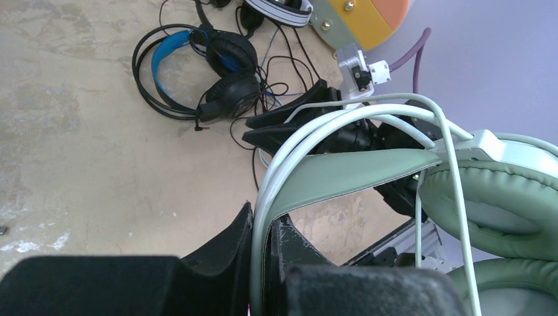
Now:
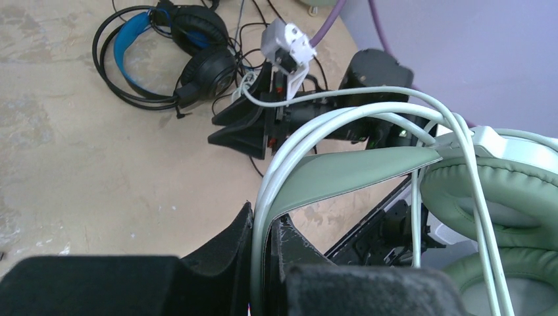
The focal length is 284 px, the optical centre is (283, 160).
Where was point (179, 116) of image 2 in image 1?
[197, 128]
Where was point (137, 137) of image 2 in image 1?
[155, 141]
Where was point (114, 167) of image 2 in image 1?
[128, 165]
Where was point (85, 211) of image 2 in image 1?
[91, 202]
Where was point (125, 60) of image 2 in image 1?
[159, 69]
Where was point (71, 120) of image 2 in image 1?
[98, 114]
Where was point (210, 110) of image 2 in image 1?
[228, 128]
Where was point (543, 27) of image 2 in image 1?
[544, 111]
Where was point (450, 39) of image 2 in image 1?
[459, 104]
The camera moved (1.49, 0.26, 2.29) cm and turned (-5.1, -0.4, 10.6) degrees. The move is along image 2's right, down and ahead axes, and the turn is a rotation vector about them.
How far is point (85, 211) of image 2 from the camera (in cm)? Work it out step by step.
Same point in image 1: (91, 202)
Lens distortion: small
With the camera's turn undone = (91, 202) rotated by (5.1, 0.4, -10.6) degrees = (105, 210)
Parallax in x = 105 − 85 = 20 px
Pixels from centre = 105 − 283 = -178 px
Depth = (focal length × move right − pixels from centre × move ahead) ÷ parallax = (284 × 1.49 − (-178) × 2.29) ÷ 20 = (423.16 − (-407.62)) ÷ 20 = 830.78 ÷ 20 = 41.5 cm
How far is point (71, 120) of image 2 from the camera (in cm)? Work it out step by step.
Same point in image 1: (98, 114)
Lens distortion: small
With the camera's turn undone = (98, 114) rotated by (5.1, 0.4, -10.6) degrees = (91, 123)
Parallax in x = 91 − 71 = 20 px
Pixels from centre = 91 − 283 = -192 px
Depth = (focal length × move right − pixels from centre × move ahead) ÷ parallax = (284 × 1.49 − (-192) × 2.29) ÷ 20 = (423.16 − (-439.68)) ÷ 20 = 862.84 ÷ 20 = 43.1 cm
